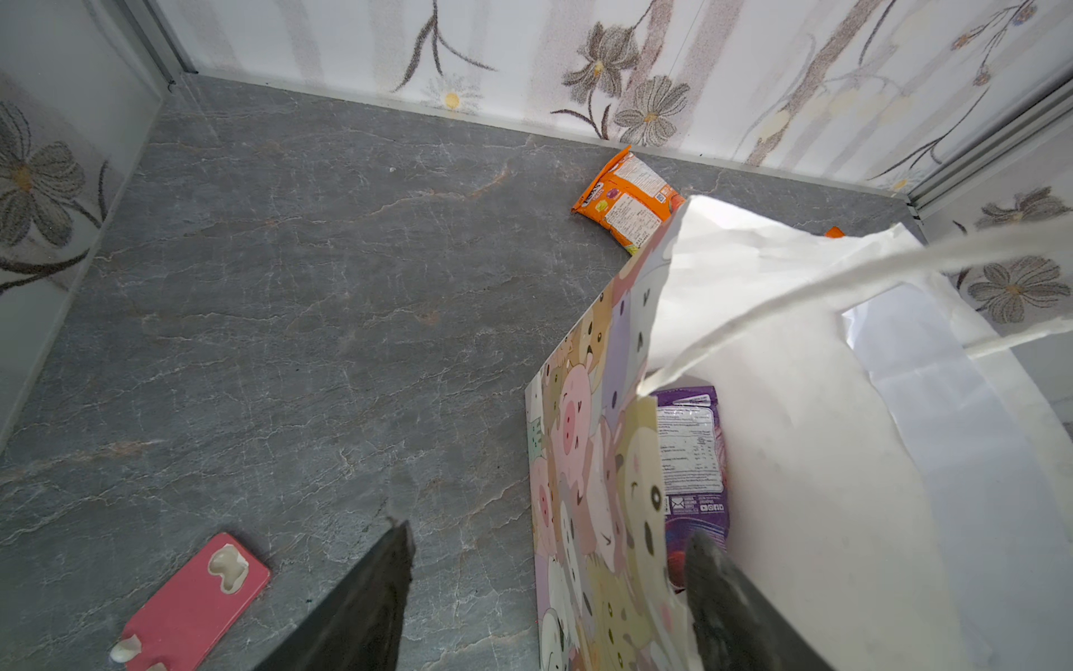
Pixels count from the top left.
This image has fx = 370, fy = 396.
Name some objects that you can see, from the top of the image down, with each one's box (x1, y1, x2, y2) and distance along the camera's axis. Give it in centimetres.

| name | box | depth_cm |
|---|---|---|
| orange snack package | [572, 147, 685, 255] | 46.8 |
| purple snack package | [653, 386, 729, 590] | 28.9 |
| pink phone case | [122, 533, 270, 671] | 24.4 |

